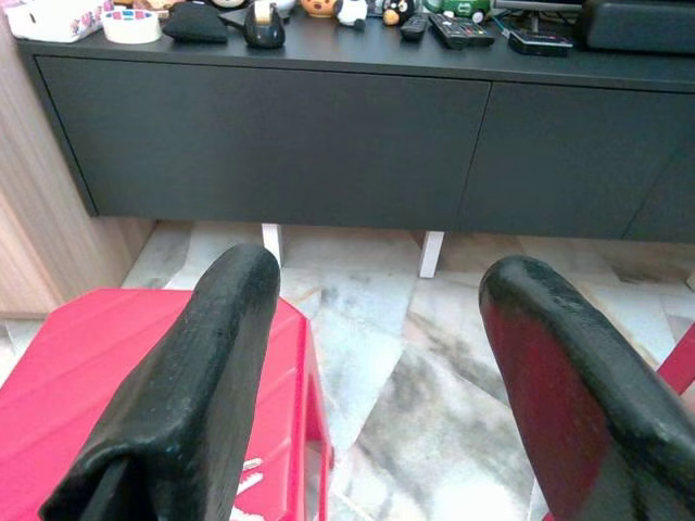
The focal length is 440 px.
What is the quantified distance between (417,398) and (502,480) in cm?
20.9

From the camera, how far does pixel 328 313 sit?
41.68 inches

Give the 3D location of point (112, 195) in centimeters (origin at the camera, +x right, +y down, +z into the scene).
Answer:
(-48.8, -12.8, 89.6)

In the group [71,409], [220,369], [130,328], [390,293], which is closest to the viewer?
[220,369]

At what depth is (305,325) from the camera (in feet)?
1.530

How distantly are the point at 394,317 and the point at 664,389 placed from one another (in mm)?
1007

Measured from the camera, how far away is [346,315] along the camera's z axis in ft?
3.472

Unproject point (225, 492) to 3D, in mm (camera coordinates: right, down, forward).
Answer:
(-20, 37, 70)

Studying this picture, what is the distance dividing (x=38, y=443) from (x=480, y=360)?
824 mm

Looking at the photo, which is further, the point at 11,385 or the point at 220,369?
the point at 11,385

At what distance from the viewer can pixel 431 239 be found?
1.069 metres

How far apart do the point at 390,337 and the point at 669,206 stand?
2.120 ft

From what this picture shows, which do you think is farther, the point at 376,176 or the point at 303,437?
the point at 376,176

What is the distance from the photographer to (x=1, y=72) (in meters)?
0.696

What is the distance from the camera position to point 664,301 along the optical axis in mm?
1123

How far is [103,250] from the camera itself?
0.985m

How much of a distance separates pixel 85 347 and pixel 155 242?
2.803 ft

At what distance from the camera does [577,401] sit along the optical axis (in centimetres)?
6.6

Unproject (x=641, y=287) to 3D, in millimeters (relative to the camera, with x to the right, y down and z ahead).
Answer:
(768, 75, 1162)

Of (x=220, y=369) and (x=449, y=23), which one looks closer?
(x=220, y=369)

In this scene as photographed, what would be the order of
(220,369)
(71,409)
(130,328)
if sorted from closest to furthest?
(220,369) < (71,409) < (130,328)

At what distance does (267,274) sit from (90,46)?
826mm

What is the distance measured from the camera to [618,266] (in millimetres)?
1218
